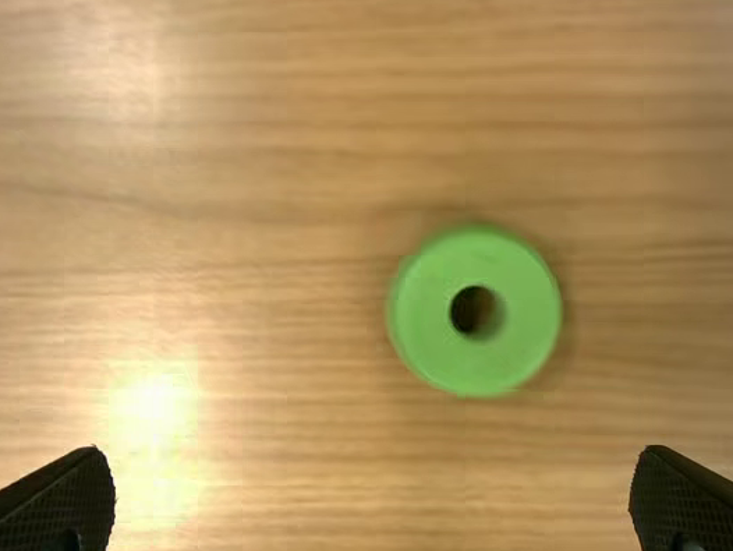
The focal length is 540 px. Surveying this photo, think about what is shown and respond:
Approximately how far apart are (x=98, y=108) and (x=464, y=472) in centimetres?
18.0

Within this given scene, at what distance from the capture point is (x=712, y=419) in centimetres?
17.7

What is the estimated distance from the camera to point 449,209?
7.16 inches

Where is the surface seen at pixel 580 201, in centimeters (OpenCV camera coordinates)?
(7.1, -2.4, 17.9)

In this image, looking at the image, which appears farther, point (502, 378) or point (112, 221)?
point (112, 221)

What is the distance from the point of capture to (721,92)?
0.574 ft

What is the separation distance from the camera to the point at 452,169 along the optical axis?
0.596 feet

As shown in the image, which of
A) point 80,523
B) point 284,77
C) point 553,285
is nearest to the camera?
point 80,523

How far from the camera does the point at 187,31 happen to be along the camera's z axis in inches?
7.35

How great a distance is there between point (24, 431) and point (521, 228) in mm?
191

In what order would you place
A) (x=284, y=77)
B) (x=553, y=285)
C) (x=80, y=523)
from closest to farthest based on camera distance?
(x=80, y=523), (x=553, y=285), (x=284, y=77)

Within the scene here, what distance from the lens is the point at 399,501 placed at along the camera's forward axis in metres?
0.185

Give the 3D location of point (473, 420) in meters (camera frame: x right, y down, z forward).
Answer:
(0.036, 0.049, 0.183)

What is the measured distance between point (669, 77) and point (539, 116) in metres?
0.044

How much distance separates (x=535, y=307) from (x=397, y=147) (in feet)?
0.228

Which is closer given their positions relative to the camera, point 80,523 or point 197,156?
point 80,523

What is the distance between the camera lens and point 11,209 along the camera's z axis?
0.193m

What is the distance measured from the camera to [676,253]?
0.581 feet

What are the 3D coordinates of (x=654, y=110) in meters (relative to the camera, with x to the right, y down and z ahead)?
(0.095, -0.054, 0.177)

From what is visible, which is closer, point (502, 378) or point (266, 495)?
point (502, 378)

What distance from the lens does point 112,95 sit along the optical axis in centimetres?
18.9

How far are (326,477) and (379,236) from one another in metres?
0.085

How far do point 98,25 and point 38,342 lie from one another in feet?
0.375
